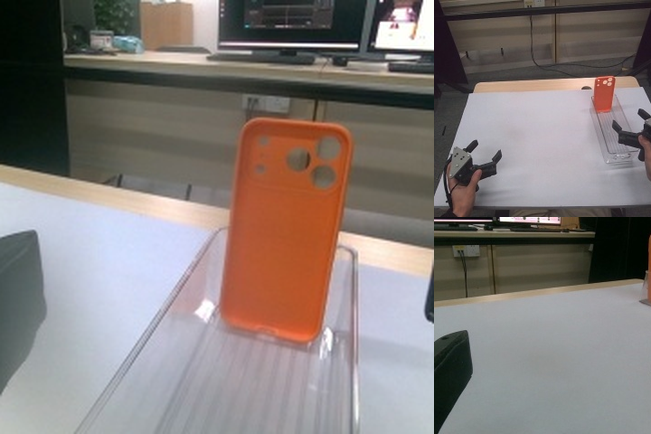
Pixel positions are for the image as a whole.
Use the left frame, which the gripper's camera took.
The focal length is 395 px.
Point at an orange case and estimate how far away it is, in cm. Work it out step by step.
Position in the image: (286, 232)
Opposite edges: (270, 335), (299, 120)
Span in the image = √((299 - 270)² + (335 - 120)²) = 217 px
Actual span ≈ 15.5 cm
Distance from the camera = focal length × actual span / span in the image = 395 × 15.5 / 217 = 28.2 cm
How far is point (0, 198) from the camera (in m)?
0.51
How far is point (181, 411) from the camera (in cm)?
23.4
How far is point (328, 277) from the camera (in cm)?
27.2
